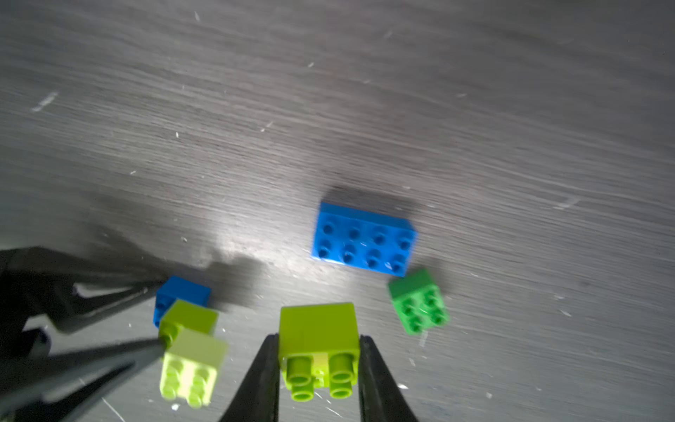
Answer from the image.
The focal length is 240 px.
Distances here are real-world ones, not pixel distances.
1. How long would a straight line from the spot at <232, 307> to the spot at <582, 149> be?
27 cm.
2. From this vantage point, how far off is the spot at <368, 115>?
15 cm.
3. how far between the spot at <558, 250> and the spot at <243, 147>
23 cm.
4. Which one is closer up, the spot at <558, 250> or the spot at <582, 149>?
The spot at <582, 149>.
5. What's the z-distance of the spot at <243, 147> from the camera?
15 cm.
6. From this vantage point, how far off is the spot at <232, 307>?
20 cm.
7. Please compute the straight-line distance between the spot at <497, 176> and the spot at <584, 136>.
5 cm.
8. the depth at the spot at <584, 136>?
14 cm.
